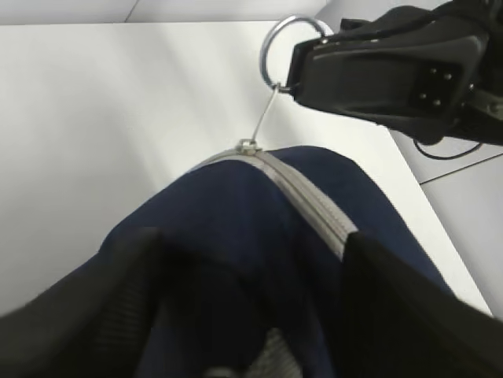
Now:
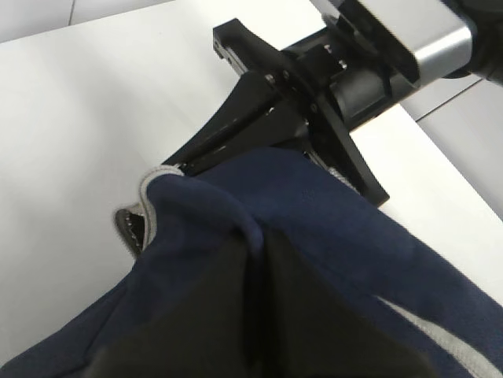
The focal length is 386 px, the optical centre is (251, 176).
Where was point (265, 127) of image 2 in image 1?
moved
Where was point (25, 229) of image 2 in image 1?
[43, 188]
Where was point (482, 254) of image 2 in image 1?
hidden
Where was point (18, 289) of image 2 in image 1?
[24, 243]
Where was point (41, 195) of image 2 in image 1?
[65, 159]
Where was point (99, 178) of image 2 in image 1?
[122, 157]
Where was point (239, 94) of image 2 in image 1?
moved
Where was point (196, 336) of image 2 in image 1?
on the gripper
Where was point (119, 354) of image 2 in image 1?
on the gripper
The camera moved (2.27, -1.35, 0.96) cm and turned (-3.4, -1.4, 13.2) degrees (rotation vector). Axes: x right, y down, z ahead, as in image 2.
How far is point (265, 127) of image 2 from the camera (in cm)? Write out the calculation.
Match in image 1: it moved, so can't triangulate
Depth by eye ≈ 18.0 cm
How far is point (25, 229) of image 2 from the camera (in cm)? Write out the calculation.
Match in image 1: (43, 188)
Lens distortion: small
With the camera's turn undone = (43, 188) rotated by (3.4, 1.4, -13.2) degrees = (61, 211)
Disparity in x = 61 - 25 = 36 px
Pixels from centre = 61 - 251 = -190 px
Depth = (focal length · move right - pixels from centre · move ahead) / disparity = (386 · 2.27 - (-190) · 0.96) / 36 = (876.22 - (-182.4)) / 36 = 1058.62 / 36 = 29.4 cm
